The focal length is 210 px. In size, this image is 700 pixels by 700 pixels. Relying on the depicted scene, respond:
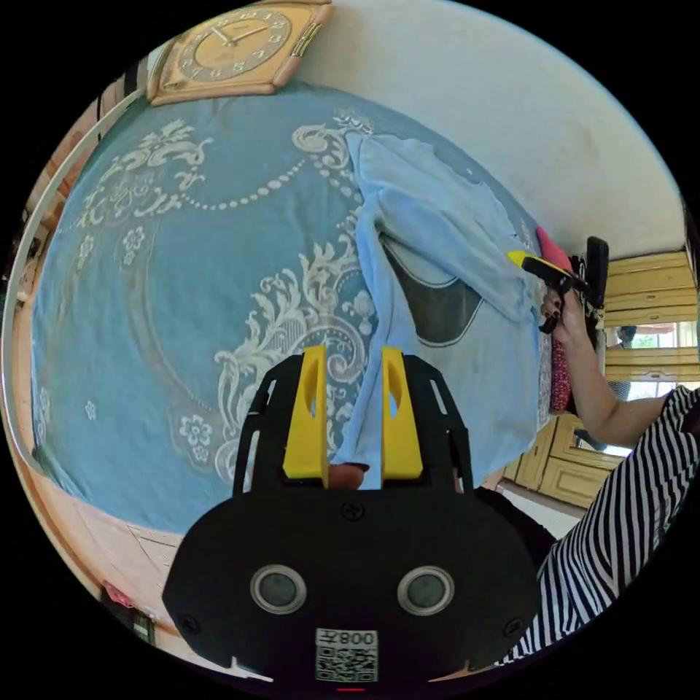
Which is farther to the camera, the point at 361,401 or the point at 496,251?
the point at 496,251

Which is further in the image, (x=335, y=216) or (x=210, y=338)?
(x=335, y=216)

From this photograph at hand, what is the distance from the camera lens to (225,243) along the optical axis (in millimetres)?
211

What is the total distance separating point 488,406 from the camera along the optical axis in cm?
40.0

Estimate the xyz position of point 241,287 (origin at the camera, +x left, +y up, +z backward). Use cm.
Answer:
(13.6, 8.4, -22.2)

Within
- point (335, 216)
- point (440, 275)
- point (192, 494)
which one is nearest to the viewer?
point (192, 494)

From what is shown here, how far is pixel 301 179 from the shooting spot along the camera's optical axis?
9.78 inches

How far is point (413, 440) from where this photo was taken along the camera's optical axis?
0.071 m

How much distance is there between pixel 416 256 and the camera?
32.4cm

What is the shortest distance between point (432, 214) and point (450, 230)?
0.171ft

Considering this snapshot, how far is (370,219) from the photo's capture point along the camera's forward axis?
26.5 centimetres

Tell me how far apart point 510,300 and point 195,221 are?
66.6cm

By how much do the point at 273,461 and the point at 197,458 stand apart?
0.230m

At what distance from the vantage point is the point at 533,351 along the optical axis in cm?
52.8

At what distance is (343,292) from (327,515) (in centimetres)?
26.7

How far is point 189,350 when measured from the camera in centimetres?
19.7

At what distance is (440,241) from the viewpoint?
0.319 m

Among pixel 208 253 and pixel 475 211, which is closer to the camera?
pixel 208 253

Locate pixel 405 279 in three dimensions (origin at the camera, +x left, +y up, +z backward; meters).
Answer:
(-0.088, 0.125, -0.314)

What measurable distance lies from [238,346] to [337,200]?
26.8 centimetres

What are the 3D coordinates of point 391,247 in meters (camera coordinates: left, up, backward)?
(-0.065, 0.178, -0.305)

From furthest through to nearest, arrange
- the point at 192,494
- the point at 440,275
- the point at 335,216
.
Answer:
the point at 440,275 > the point at 335,216 > the point at 192,494

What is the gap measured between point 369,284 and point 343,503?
28.1 cm
